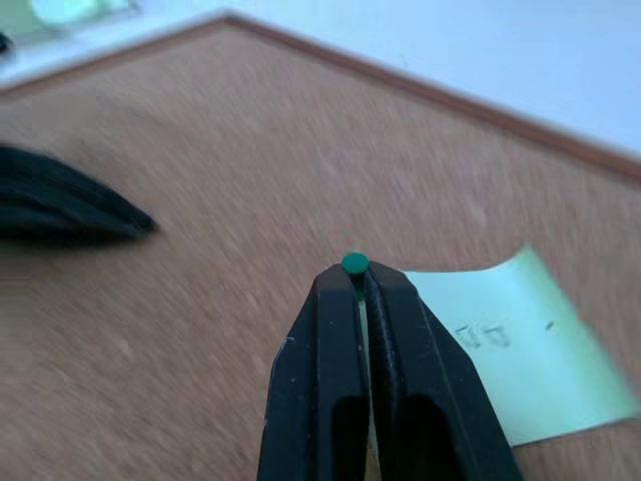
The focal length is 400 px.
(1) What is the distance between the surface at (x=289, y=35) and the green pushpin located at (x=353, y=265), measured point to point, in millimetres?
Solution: 271 mm
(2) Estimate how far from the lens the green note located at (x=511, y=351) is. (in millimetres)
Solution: 115 mm
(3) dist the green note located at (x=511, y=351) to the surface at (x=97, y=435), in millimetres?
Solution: 118 mm
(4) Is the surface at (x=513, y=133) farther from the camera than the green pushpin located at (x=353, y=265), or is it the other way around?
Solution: the surface at (x=513, y=133)
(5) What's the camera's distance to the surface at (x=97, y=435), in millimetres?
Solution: 105 mm
